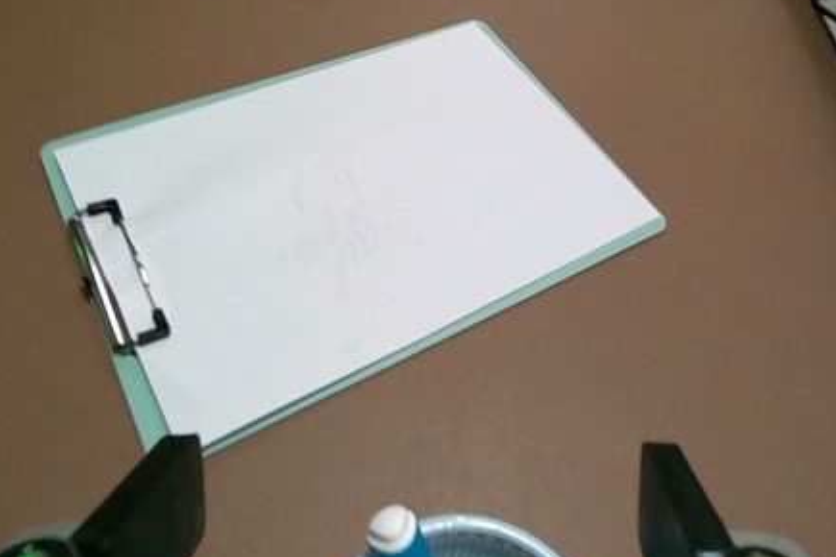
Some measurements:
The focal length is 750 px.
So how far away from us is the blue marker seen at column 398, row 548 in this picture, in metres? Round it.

around 0.17 metres

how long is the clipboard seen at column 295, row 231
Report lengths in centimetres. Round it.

around 31 centimetres

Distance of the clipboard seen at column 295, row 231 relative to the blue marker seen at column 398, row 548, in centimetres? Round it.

around 27 centimetres

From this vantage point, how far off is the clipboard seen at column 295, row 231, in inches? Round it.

around 16 inches

